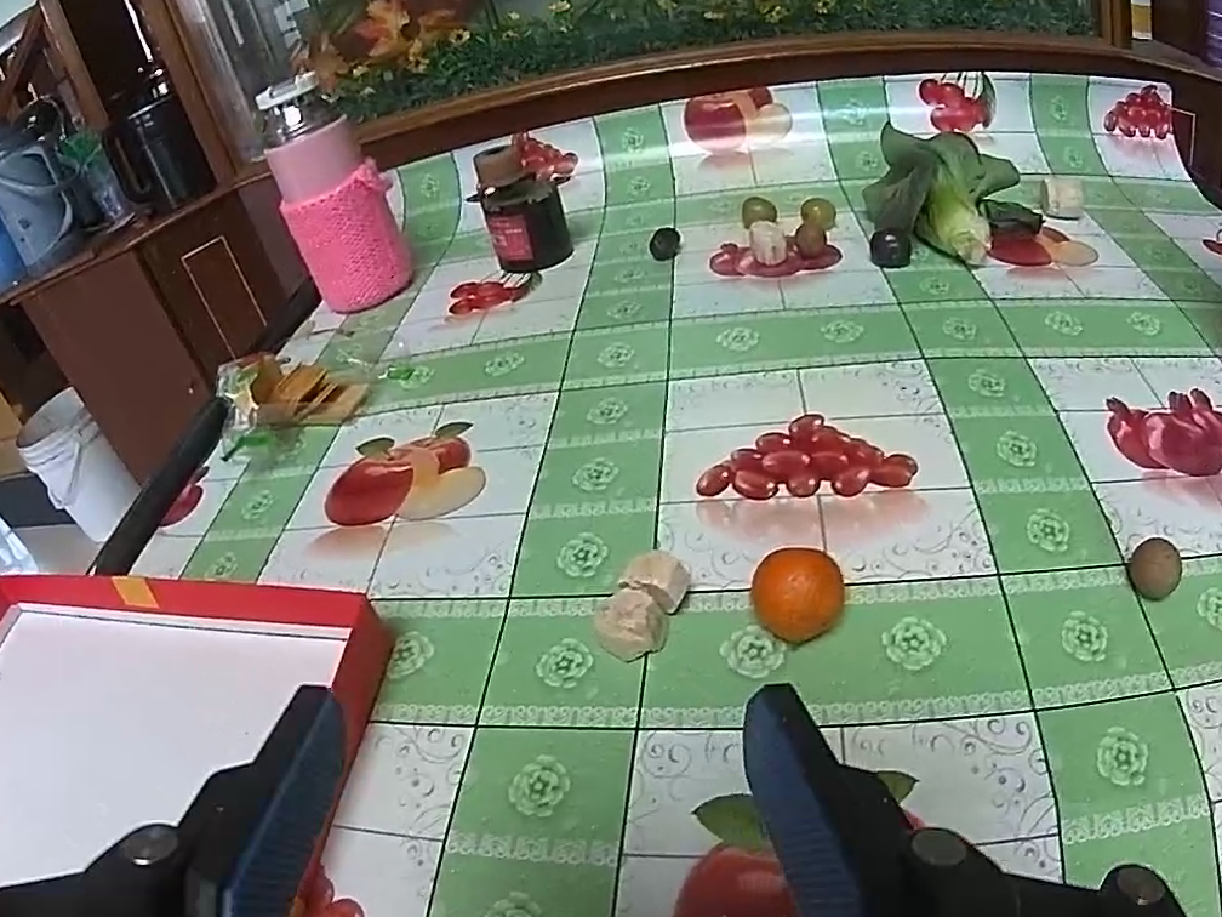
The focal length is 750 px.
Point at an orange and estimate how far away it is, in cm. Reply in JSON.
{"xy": [794, 584], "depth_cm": 23.3}
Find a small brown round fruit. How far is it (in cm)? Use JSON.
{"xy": [1158, 562], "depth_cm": 20.1}
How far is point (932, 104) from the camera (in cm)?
49.0
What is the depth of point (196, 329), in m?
1.445
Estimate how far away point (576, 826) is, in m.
0.219
